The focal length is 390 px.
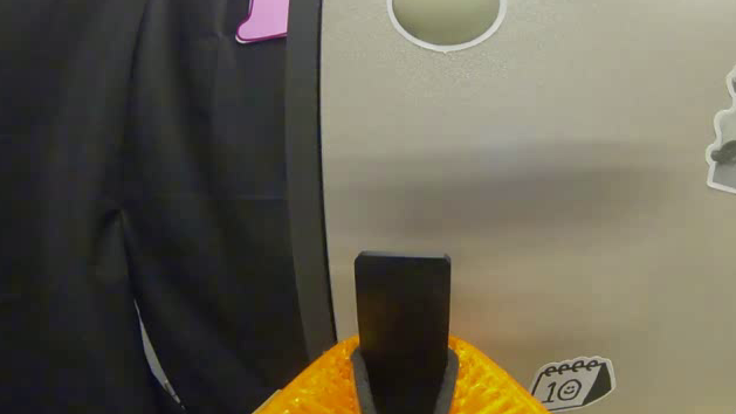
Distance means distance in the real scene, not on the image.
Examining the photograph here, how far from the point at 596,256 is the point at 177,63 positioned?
2.818ft

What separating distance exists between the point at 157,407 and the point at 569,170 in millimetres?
946

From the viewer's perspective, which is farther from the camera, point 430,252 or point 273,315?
point 273,315

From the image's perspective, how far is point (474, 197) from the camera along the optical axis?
136mm

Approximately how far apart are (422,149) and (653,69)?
10.3cm

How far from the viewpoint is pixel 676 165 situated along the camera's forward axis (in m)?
0.111

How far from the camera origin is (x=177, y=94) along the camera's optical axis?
2.281 ft

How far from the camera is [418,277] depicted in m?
0.112

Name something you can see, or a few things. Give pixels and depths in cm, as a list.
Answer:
- pale cabinet door [592, 197]: 12.4 cm

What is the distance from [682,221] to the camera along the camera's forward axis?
114 mm

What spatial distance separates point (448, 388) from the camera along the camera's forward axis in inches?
3.94

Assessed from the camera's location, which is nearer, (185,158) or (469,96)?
(469,96)

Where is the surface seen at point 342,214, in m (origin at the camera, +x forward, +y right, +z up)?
(0.149, -0.010, -0.004)

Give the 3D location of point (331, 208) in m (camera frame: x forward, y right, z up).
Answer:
(0.149, -0.015, -0.001)

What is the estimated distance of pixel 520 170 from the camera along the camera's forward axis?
13.0cm

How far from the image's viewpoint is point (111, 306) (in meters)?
0.602

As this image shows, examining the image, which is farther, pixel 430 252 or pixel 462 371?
pixel 430 252

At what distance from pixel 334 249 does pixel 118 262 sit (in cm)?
71.6
